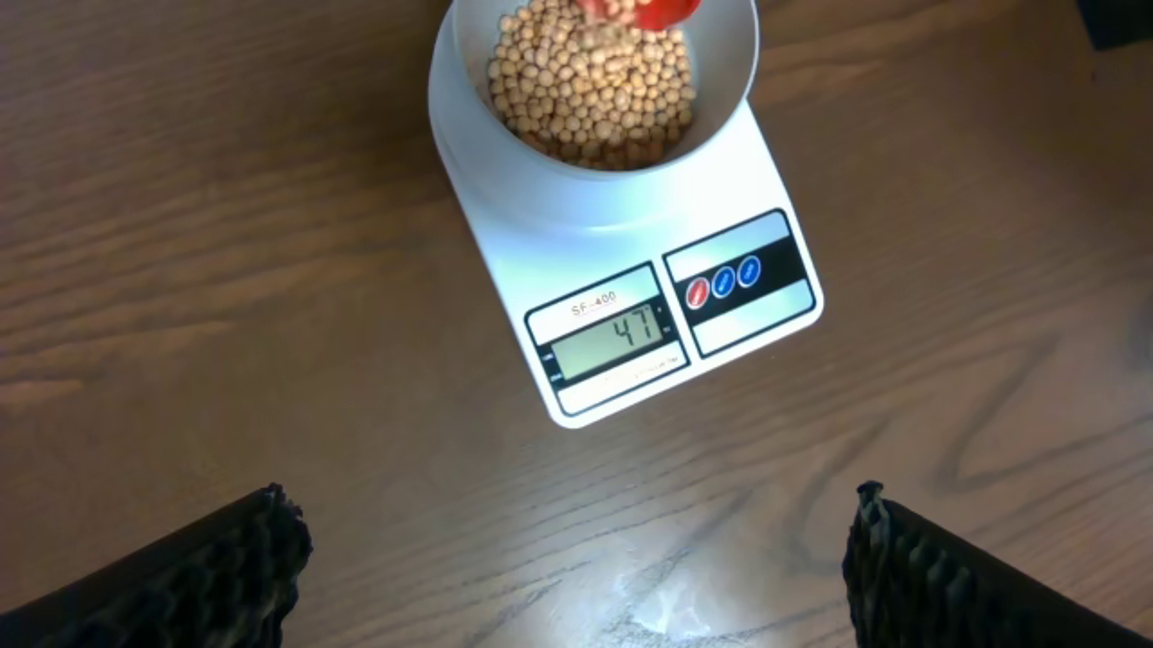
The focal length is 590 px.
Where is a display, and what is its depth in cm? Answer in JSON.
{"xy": [613, 337], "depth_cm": 28.5}
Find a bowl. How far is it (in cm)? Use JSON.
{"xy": [595, 195], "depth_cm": 25.6}
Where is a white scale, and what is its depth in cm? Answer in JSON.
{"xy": [739, 333], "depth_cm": 29.4}
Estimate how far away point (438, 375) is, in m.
0.292
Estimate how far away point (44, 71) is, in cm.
28.2
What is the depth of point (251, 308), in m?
0.284
